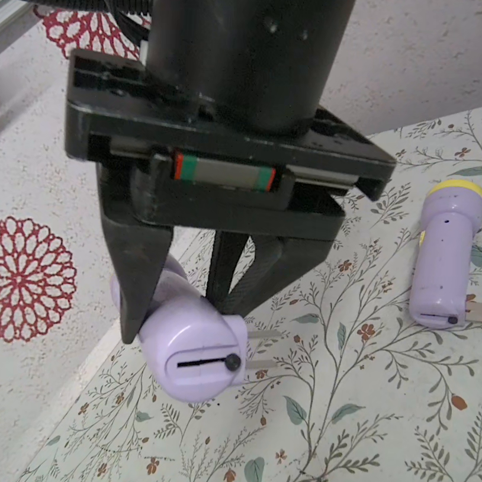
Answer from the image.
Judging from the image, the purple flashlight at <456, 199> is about 12.6 centimeters long.
